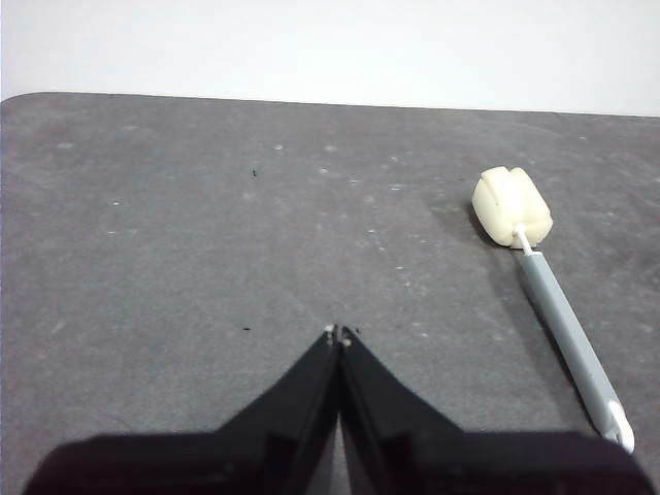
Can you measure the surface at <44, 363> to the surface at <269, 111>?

Somewhere around 50.3 cm.

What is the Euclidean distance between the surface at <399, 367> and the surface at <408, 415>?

I get 20.9 cm.

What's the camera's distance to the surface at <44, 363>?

Maybe 27.0 cm.

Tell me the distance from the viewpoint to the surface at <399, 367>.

The surface at <399, 367> sits about 28.6 cm away.

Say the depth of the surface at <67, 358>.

It's 27.4 cm away.

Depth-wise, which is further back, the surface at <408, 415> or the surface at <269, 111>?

Looks like the surface at <269, 111>.

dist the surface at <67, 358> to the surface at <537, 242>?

Close to 36.5 cm.

